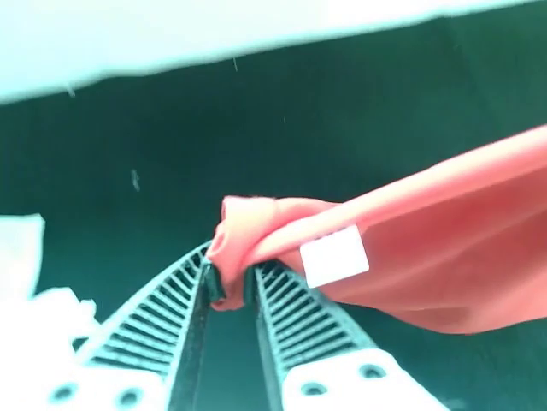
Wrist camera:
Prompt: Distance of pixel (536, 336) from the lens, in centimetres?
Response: Roughly 32.8 cm.

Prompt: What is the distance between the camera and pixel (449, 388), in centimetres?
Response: Roughly 32.2 cm.

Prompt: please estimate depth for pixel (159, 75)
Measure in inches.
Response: Roughly 17.0 in.

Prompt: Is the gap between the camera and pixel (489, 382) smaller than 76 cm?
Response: Yep.

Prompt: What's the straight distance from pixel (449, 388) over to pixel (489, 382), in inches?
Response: Roughly 1.3 in.

